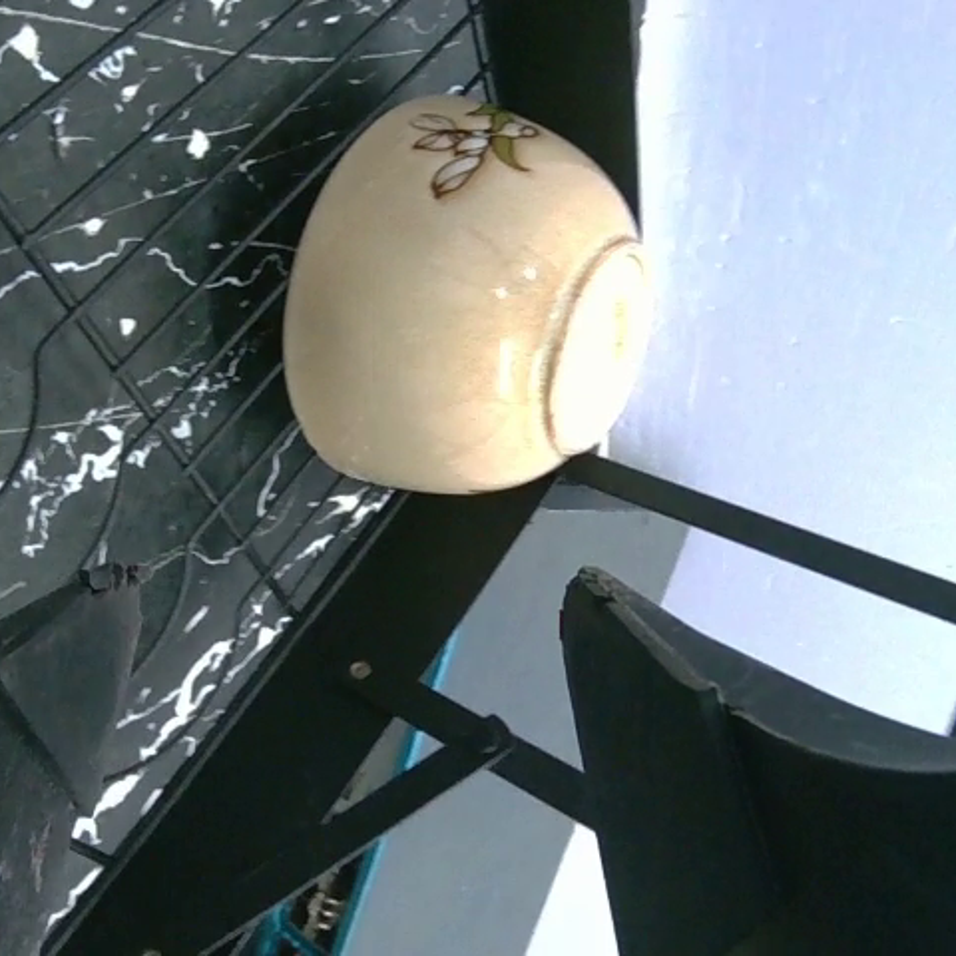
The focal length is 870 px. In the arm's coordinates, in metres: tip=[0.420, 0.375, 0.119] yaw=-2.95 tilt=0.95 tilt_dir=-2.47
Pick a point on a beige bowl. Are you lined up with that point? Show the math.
Beige bowl: pixel (467, 313)
Where the gripper would land if it went straight down: (21, 436)
Offset right in the image ≈ 0.083 m
Offset up in the image ≈ 0.023 m
Image right, in the arm's axes = (cos(yaw), sin(yaw)) = (cos(-2.95), sin(-2.95)) = (-0.982, -0.190)
Image up, in the arm's axes = (-sin(yaw), cos(yaw)) = (0.190, -0.982)
Move = offset right * image right + offset up * image up = 0.083 * (-0.982, -0.190) + 0.023 * (0.190, -0.982) = (-0.077, -0.038) m
New position = tip + move = (0.420, 0.375) + (-0.077, -0.038) = (0.343, 0.337) m
Length of the move = sqrt((-0.077)^2 + (-0.038)^2) = 0.086 m
Lined up (within 0.02 m)? 0.086 >= 0.02, so no
